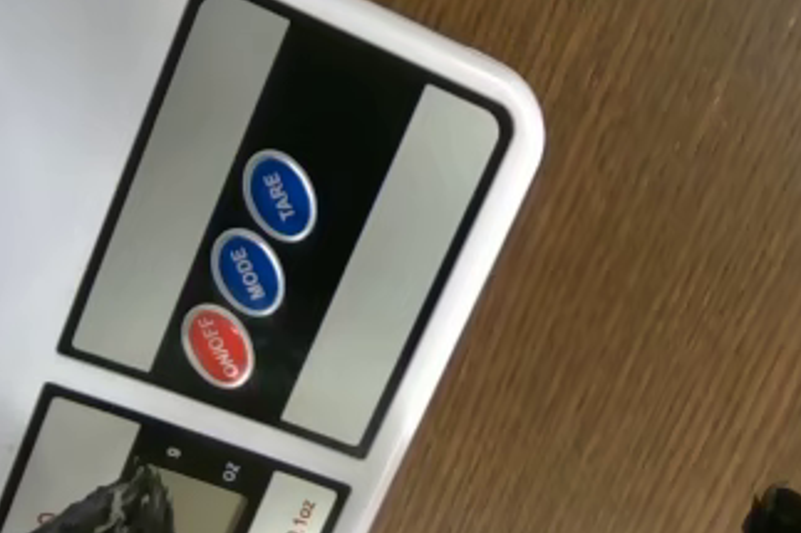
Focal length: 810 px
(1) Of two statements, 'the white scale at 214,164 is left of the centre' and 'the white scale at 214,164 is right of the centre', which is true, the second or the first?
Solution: The first
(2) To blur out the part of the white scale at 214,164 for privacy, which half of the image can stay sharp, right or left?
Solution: Right
